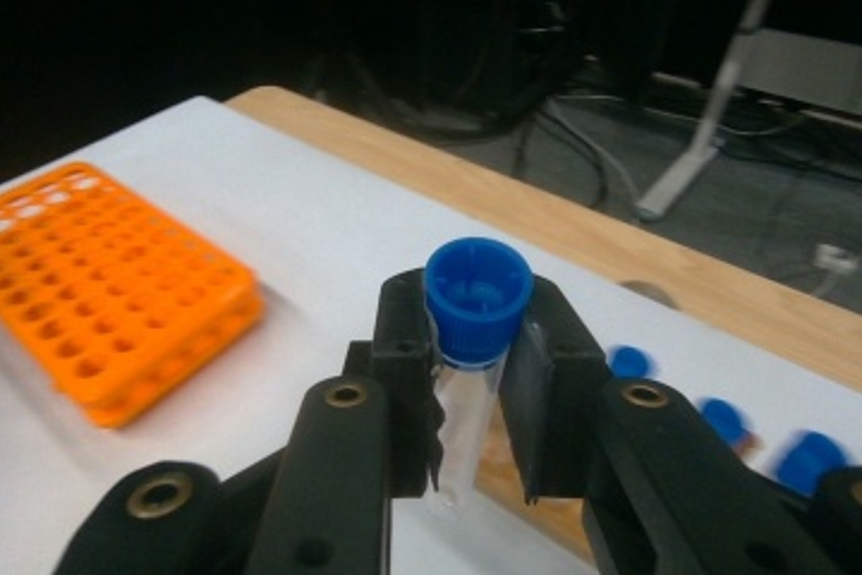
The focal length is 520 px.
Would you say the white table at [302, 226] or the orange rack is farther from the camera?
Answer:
the white table
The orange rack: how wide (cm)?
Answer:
12.5 cm
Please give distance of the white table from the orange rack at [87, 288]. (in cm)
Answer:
17.1 cm
